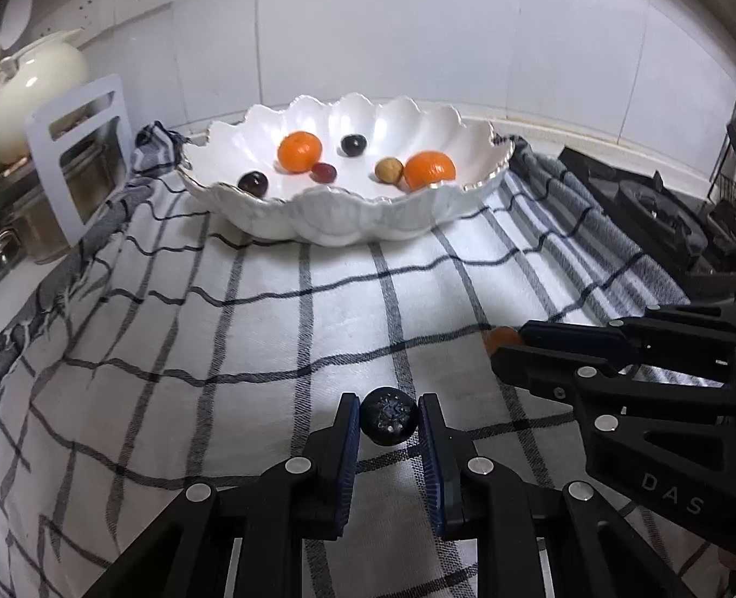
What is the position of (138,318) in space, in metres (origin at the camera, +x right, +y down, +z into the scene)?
(-0.160, 0.011, 0.191)

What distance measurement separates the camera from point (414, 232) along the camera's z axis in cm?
21.4

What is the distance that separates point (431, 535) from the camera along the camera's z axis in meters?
0.110

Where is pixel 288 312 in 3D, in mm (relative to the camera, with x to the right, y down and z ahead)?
(-48, 8, 197)

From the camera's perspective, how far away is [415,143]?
0.348 m

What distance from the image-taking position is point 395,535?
0.364 feet

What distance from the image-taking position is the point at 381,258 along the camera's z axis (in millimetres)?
234

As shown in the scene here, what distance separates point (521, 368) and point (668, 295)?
0.163m

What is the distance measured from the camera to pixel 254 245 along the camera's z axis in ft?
0.805

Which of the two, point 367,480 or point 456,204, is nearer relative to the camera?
point 367,480

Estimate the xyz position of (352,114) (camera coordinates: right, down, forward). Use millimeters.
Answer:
(-22, -225, 360)

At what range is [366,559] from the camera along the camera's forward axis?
4.07 inches

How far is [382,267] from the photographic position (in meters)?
0.227

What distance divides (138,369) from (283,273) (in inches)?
4.58

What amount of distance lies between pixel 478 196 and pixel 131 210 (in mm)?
331

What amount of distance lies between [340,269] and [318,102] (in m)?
0.258

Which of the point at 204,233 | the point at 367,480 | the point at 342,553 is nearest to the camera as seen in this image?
the point at 342,553

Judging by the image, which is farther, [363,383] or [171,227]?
[171,227]

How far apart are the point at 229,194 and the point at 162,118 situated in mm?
320

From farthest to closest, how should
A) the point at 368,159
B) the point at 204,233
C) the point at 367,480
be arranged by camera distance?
the point at 368,159 → the point at 204,233 → the point at 367,480

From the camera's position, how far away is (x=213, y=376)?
0.537ft

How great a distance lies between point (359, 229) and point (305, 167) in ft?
0.516

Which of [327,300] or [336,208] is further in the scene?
[327,300]
